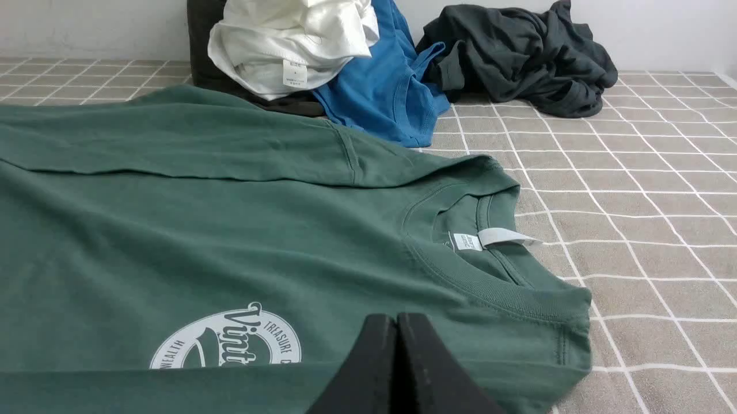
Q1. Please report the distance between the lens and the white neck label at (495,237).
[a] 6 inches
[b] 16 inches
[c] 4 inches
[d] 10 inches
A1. b

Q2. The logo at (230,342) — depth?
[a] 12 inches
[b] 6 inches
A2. a

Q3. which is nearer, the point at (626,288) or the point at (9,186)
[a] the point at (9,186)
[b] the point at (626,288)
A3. b

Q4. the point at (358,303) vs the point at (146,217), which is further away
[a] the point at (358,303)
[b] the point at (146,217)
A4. b

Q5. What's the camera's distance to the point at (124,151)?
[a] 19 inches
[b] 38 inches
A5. a

